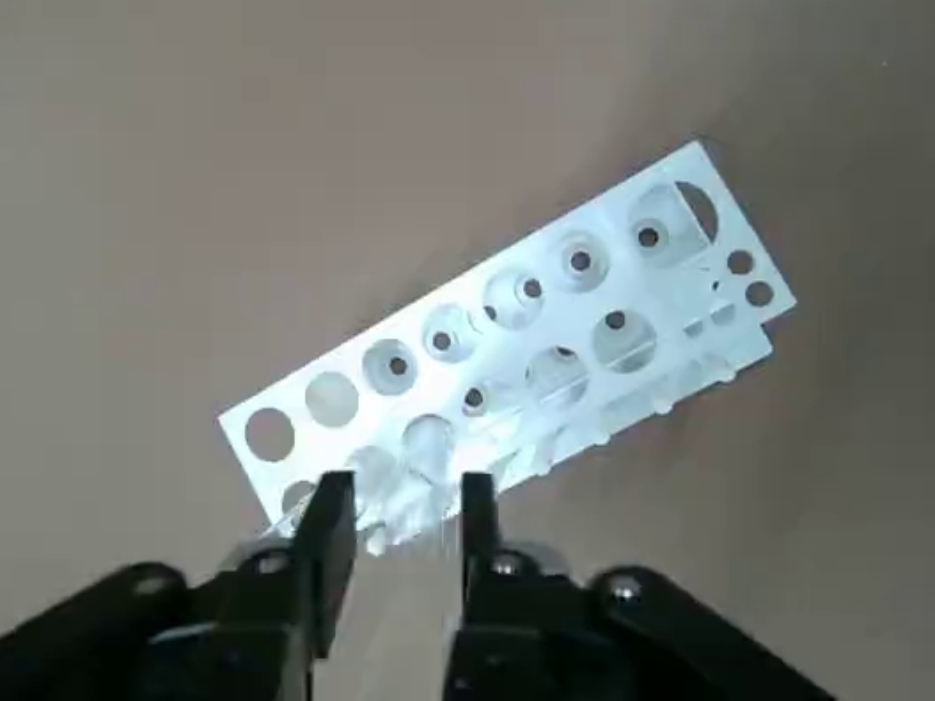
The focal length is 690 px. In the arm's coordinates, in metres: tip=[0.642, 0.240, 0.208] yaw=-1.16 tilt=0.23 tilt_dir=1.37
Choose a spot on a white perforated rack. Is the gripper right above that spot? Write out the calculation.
White perforated rack: at (513, 339)
Where the gripper would land: (483, 418)
Gap right in the picture: about 0.012 m
Gap up in the picture: about 0.031 m
Picture right, in the arm's axes = (cos(yaw), sin(yaw)) = (cos(-1.16), sin(-1.16)) = (0.399, -0.917)
Picture up, in the arm's axes = (-sin(yaw), cos(yaw)) = (0.917, 0.399)
Move = gap right * picture right + gap up * picture up = 0.012 * (0.399, -0.917) + 0.031 * (0.917, 0.399) = (0.033, 0.001) m
Target = tip + move = (0.642, 0.240) + (0.033, 0.001) = (0.675, 0.241) m
Distance to move = sqrt(0.033^2 + 0.001^2) = 0.033 m
Lined up (within 0.02 m)? 0.033 >= 0.02, so no
